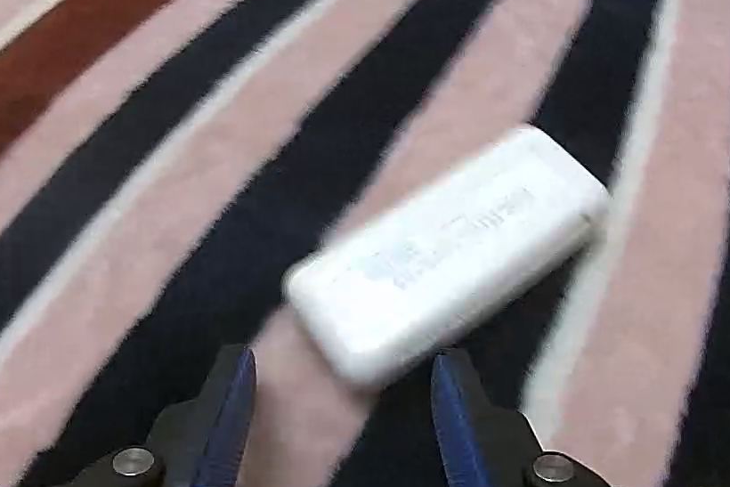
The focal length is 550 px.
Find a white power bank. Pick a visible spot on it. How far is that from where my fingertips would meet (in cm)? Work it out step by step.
Where the fingertips would meet: pixel (341, 374), depth: about 12.9 cm
White power bank: pixel (398, 288), depth: about 12.7 cm
Ahead = object depth - fingertip depth = 12.7 - 12.9 = -0.2 cm
Right of the fingertips: about 1.3 cm
Down from the fingertips: about -2.1 cm
Distance = sqrt(ahead^2 + right^2 + down^2) = sqrt((-0.2)^2 + 1.3^2 + (-2.1)^2) = 2.5 cm
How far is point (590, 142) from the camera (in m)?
0.160
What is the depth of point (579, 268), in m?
0.137
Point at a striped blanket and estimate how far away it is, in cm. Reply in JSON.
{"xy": [47, 167], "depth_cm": 18.1}
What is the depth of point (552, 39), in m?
0.191
